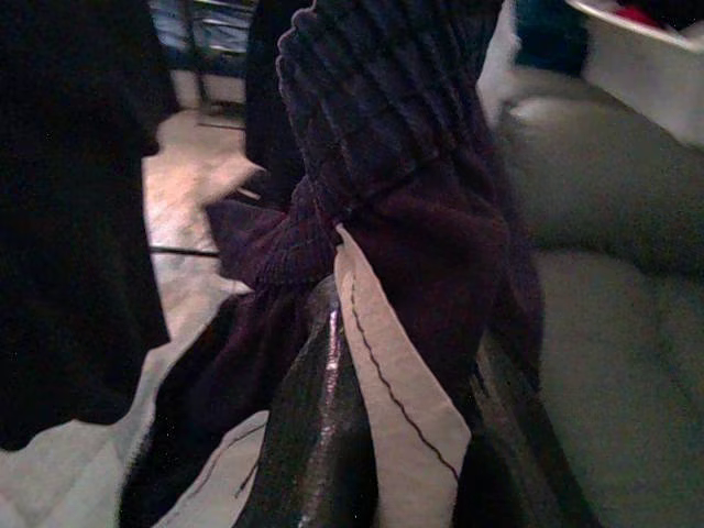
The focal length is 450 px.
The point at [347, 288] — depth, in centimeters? about 7 cm
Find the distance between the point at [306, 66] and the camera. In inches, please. about 3 in
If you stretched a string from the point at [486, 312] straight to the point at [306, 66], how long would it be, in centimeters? about 6 cm
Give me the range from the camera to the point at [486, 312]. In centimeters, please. about 7 cm
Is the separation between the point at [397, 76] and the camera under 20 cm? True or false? true
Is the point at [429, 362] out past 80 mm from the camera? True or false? false
